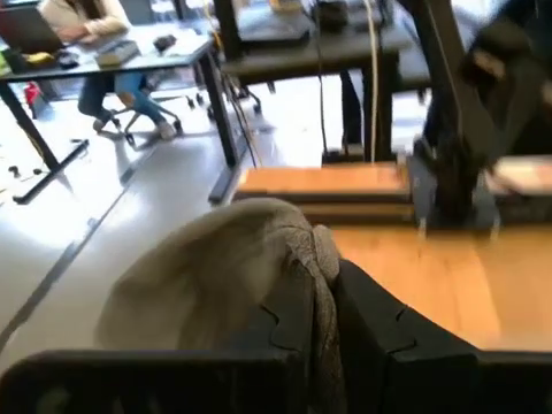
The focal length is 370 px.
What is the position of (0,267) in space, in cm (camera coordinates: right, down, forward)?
(-143.4, 31.5, 196.8)

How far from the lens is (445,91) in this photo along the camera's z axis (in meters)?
0.501

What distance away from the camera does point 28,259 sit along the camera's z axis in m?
1.984

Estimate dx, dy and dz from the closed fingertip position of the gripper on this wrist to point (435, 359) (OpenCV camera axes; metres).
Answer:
(0.005, -0.002, -0.065)

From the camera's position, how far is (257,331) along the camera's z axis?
64 mm

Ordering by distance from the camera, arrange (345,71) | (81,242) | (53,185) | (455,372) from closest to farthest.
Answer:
(455,372), (345,71), (81,242), (53,185)

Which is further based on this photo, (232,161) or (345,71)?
(232,161)

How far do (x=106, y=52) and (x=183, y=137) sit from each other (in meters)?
1.022

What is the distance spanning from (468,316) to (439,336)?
18.54 inches

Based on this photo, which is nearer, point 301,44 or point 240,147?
point 301,44

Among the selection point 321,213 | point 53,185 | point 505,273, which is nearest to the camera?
point 505,273

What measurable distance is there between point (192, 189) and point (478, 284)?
1.956 meters

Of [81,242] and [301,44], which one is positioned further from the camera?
[81,242]

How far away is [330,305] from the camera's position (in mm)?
85

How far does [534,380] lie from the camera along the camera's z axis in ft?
0.110

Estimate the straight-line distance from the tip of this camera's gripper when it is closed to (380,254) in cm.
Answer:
47.7

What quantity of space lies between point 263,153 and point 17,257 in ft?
4.941

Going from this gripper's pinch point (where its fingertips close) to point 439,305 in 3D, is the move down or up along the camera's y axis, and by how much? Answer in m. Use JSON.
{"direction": "down", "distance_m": 0.109}

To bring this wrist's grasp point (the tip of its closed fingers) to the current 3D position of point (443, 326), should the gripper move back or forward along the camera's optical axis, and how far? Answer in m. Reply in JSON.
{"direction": "forward", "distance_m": 0.348}

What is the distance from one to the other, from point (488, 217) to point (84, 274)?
72.27 inches

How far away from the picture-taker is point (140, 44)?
6.024ft

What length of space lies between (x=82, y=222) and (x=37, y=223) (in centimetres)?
29.3

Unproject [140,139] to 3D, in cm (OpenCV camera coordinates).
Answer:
(-102.1, -50.9, 285.6)

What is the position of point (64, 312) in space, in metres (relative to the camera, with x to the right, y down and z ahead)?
(-0.942, 0.471, 1.680)

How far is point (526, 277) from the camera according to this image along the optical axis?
1.603 ft

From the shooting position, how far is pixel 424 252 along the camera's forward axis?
1.799 ft

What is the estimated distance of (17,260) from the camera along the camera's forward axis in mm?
1988
